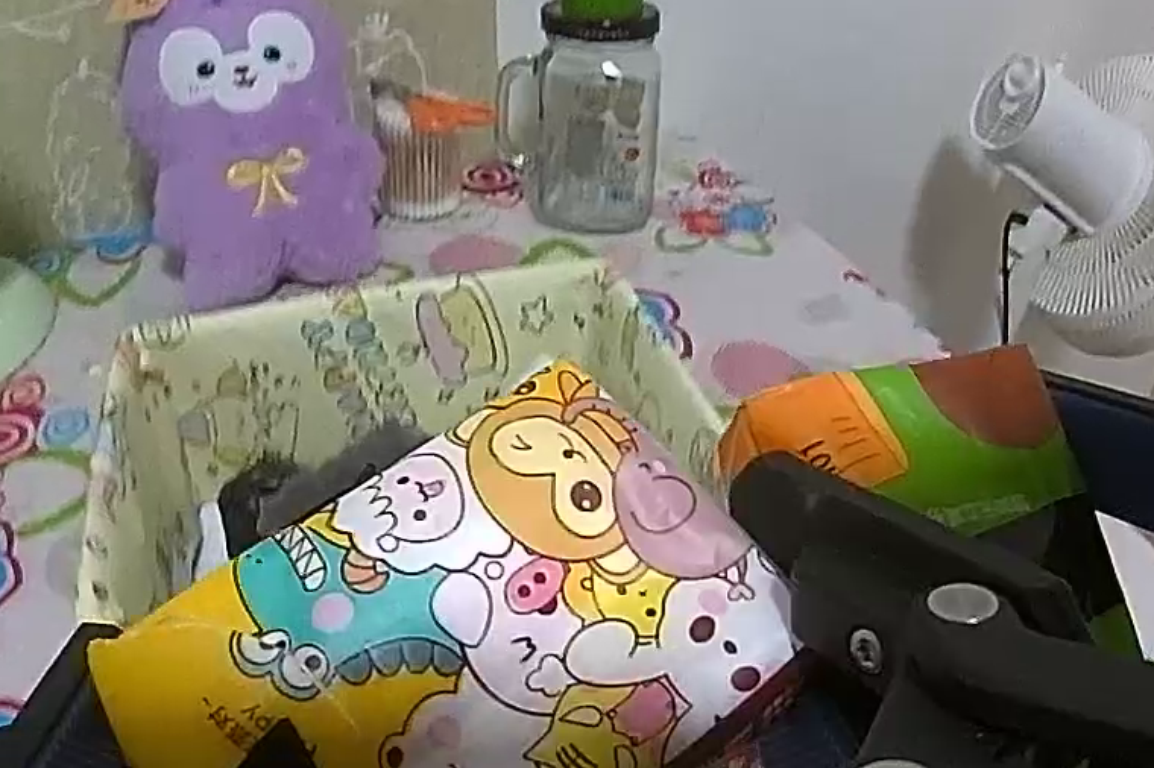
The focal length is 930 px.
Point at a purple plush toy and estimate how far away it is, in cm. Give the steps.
Position in the image: (254, 117)
Opposite edges: (141, 150), (351, 95)
Span in the image = √((351 - 141)² + (150 - 95)²) = 217 px
True span ≈ 12.9 cm
Depth = focal length · true span / span in the image = 930 · 12.9 / 217 = 55.3 cm
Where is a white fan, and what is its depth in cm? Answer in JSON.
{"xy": [1119, 193], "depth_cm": 62.8}
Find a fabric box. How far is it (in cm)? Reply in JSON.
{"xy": [132, 481], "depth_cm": 29.6}
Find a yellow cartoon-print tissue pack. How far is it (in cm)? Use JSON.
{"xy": [512, 588], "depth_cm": 10.2}
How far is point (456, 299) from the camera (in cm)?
35.9
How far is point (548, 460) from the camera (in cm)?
10.9
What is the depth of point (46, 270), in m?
0.590
